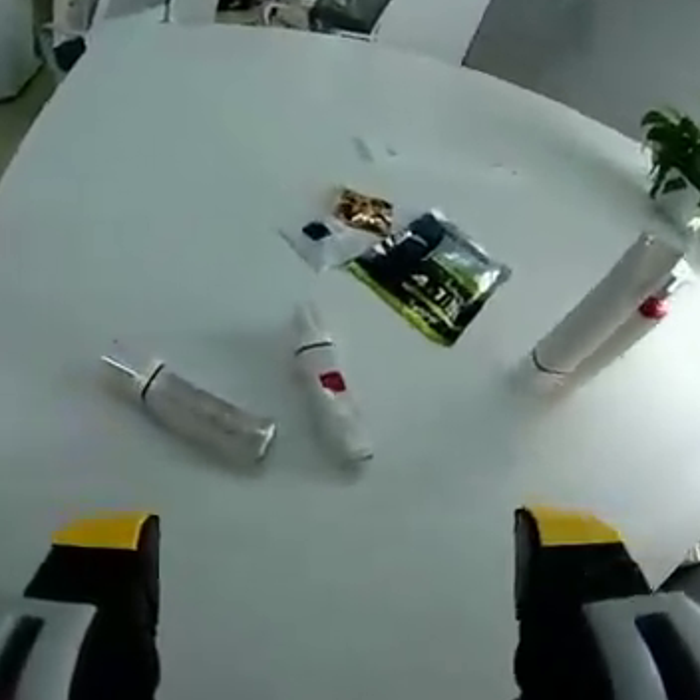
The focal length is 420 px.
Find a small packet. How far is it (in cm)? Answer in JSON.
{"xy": [428, 269], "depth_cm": 40.0}
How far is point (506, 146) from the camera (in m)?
0.68
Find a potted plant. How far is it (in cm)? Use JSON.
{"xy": [685, 164], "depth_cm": 70.3}
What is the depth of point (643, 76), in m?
1.79
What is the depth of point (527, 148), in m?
0.71
